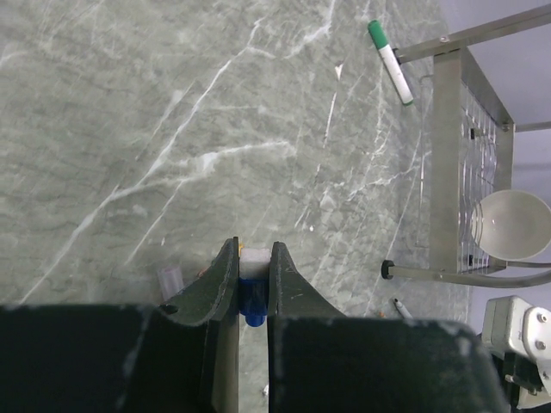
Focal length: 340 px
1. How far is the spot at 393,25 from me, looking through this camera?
42.1 centimetres
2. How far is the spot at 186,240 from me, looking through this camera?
21.0 centimetres
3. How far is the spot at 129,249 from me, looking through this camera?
18.4 centimetres
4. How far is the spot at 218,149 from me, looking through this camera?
22.7 centimetres
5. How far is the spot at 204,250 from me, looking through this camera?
22.0 centimetres
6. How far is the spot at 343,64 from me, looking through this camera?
33.9 centimetres
